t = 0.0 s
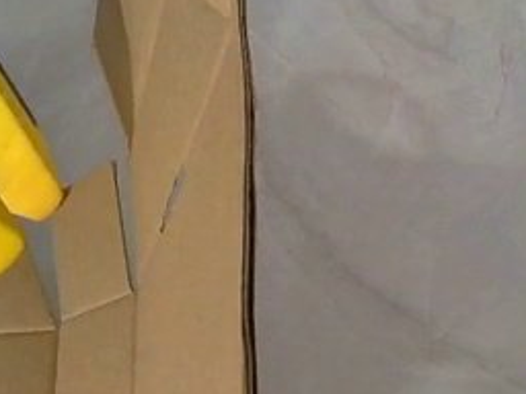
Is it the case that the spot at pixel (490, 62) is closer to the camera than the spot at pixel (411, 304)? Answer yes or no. No
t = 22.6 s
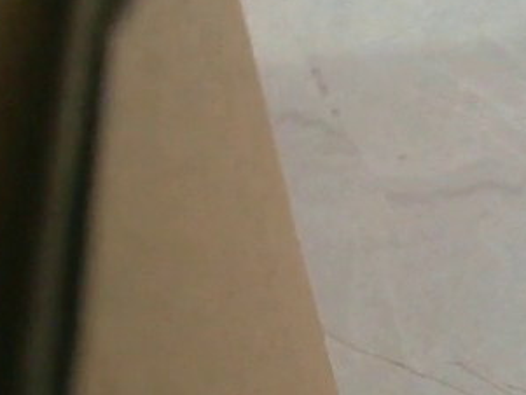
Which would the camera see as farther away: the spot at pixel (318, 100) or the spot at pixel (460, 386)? The spot at pixel (318, 100)
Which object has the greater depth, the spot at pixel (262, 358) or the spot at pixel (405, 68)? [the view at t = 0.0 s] The spot at pixel (405, 68)
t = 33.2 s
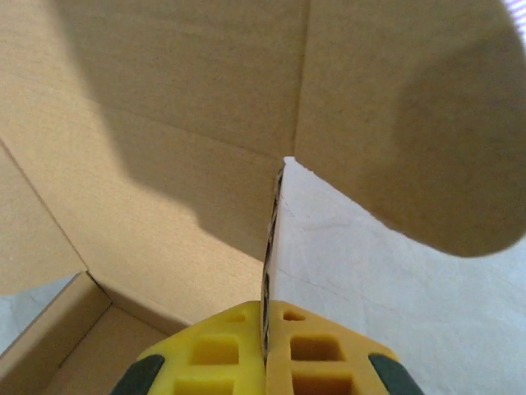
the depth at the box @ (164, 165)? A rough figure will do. 98 millimetres
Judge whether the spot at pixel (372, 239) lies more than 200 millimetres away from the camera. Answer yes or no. Yes
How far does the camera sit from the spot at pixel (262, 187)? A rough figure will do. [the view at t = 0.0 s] 388 millimetres
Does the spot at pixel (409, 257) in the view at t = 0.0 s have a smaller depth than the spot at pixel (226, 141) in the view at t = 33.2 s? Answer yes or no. No
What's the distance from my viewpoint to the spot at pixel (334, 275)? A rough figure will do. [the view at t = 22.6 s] 194 millimetres
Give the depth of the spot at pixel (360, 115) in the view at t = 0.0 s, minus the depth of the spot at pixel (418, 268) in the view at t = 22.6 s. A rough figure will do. 217 millimetres
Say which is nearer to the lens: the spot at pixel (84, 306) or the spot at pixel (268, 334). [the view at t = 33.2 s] The spot at pixel (268, 334)
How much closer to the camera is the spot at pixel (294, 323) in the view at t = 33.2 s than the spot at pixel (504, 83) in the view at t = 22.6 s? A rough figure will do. 139 millimetres
